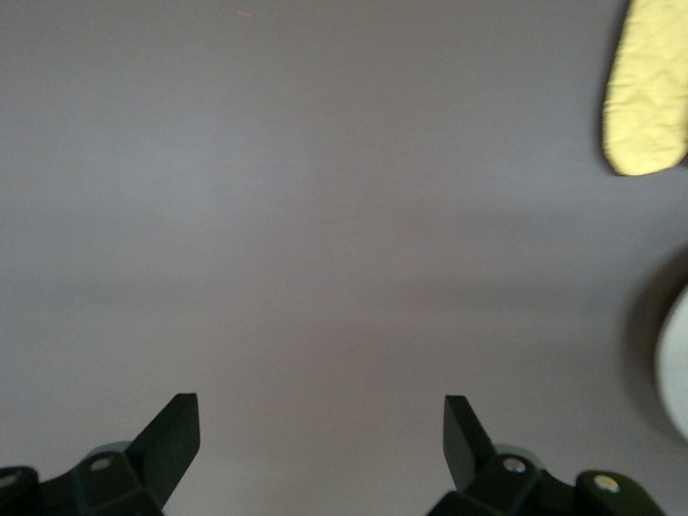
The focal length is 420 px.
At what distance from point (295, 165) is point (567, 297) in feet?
1.21

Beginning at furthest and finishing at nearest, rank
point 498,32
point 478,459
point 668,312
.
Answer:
point 668,312 > point 498,32 > point 478,459

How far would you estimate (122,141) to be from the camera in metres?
0.49

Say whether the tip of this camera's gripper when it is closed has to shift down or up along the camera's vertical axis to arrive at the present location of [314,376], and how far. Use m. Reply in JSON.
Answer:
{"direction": "down", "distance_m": 0.084}

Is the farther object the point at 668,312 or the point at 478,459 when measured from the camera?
the point at 668,312

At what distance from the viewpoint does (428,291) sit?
1.689 ft

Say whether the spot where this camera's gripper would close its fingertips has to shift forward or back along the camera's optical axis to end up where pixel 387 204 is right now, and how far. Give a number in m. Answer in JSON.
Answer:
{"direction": "forward", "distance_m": 0.333}

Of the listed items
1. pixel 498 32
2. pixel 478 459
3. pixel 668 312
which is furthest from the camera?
pixel 668 312

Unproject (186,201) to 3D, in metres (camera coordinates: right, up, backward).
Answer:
(-0.193, 0.073, -0.498)

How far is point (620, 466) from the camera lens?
55.1 cm

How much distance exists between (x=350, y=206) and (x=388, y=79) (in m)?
0.15

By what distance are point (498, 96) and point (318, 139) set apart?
8.35 inches

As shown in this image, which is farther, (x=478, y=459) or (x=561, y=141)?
(x=561, y=141)

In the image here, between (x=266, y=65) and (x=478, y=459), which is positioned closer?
(x=478, y=459)

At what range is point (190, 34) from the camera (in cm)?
46.8

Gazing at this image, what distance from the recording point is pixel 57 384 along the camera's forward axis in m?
0.54

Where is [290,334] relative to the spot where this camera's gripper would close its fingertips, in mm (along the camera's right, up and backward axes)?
(-61, -29, -360)

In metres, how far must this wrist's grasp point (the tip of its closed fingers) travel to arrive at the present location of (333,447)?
0.43

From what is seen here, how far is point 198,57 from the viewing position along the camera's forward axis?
1.548 feet

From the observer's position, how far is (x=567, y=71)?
470mm

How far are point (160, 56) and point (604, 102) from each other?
512 millimetres

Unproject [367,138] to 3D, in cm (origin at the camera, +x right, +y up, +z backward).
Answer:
(2.3, 14.5, -48.5)

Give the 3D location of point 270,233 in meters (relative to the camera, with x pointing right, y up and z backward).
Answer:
(-0.093, 0.035, -0.503)

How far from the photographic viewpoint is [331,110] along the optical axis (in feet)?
1.57

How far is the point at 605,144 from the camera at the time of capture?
0.47 m

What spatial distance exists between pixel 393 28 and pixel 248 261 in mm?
317

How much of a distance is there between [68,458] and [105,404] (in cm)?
9.9
